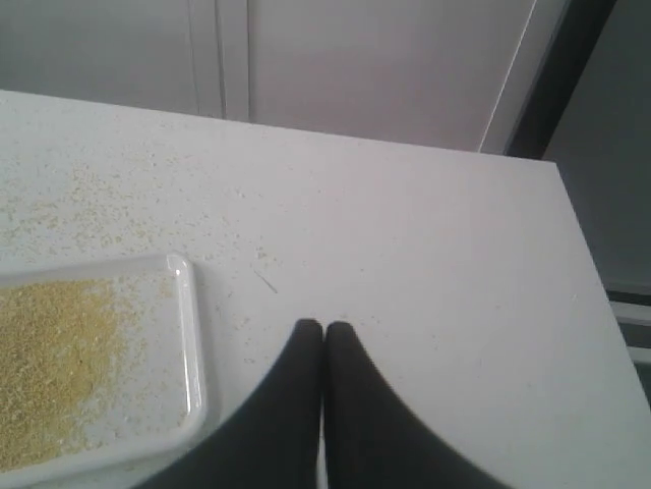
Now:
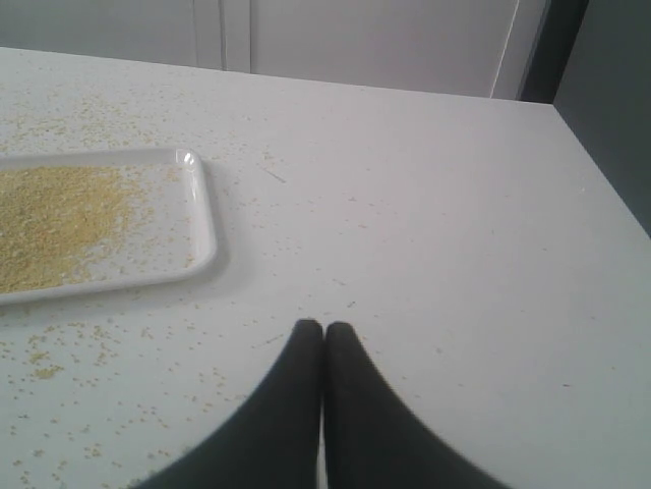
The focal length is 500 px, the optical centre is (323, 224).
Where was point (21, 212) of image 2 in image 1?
[18, 355]
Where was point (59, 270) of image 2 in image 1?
[57, 436]
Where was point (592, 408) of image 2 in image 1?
out of view
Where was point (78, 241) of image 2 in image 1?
[74, 394]
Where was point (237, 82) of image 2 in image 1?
[232, 136]
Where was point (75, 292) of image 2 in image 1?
[73, 467]
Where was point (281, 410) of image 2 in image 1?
on the gripper
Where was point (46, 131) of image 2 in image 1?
[38, 224]
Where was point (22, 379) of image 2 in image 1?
out of view
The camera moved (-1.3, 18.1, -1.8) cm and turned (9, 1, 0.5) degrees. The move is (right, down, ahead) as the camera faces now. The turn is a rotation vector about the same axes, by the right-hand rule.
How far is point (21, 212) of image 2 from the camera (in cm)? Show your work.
Same point in image 1: (18, 355)
Lens distortion: small
Without the rotation = (18, 355) rotated by (-9, -1, -0.5) degrees = (-10, 448)
Parallax in y = 448 - 212 = 236 px
Pixels from centre = 448 - 224 = 224 px
Depth = (focal length · move down - pixels from centre · move ahead) / parallax = (500 · 18.1 - 224 · (-1.8)) / 236 = (9050 - (-403.2)) / 236 = 9453.2 / 236 = 40.1 cm
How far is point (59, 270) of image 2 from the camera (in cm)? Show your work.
Same point in image 1: (57, 436)
Lens distortion: small
Without the rotation = (57, 436) rotated by (-9, -1, -0.5) degrees = (24, 542)
Parallax in y = 542 - 270 = 272 px
Pixels from centre = 542 - 224 = 318 px
Depth = (focal length · move down - pixels from centre · move ahead) / parallax = (500 · 18.1 - 318 · (-1.8)) / 272 = (9050 - (-572.4)) / 272 = 9622.4 / 272 = 35.4 cm
